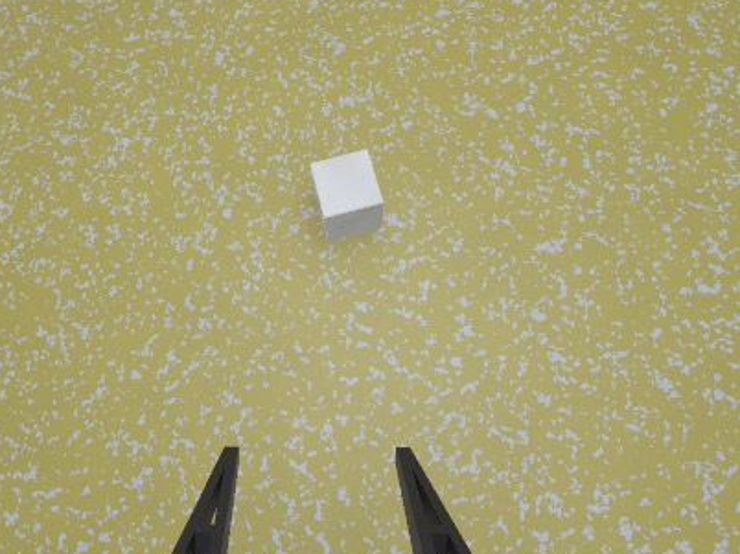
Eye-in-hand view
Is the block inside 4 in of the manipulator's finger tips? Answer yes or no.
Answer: no
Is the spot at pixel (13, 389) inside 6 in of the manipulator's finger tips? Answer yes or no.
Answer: no
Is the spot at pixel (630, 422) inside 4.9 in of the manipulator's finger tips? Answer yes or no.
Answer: no
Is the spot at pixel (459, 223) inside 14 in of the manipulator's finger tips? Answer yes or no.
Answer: yes
